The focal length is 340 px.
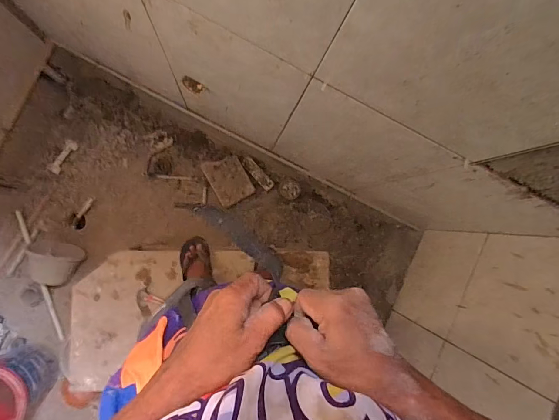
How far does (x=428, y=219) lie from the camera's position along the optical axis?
4.651ft

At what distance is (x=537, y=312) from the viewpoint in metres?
0.91

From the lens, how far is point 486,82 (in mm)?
503

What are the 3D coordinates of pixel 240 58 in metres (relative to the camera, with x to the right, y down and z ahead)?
(-0.090, -0.354, 0.790)

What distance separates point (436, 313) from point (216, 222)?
123.1cm

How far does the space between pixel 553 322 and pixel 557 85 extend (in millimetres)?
691

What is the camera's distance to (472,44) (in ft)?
1.46

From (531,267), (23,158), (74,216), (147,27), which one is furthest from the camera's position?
(74,216)

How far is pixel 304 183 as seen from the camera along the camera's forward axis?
1.91 m

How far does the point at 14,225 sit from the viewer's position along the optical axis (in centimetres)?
175.5

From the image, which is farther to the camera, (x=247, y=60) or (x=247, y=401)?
(x=247, y=60)

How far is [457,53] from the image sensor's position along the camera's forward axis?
0.47m

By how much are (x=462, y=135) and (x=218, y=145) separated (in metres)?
1.48

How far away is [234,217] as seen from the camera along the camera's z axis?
1.95 meters

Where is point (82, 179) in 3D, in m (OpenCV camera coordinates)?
(-1.076, -0.168, 1.852)

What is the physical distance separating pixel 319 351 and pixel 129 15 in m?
0.94

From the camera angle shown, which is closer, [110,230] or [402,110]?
[402,110]

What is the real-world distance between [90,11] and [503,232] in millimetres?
1454

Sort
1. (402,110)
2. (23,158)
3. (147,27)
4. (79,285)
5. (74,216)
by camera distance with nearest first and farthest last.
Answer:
(402,110), (147,27), (79,285), (23,158), (74,216)

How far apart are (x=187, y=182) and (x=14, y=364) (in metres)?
1.15

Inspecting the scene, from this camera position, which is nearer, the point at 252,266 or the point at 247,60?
the point at 247,60

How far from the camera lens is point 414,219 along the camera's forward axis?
4.949 feet

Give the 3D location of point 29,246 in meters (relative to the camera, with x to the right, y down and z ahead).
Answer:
(-1.283, 0.189, 1.738)
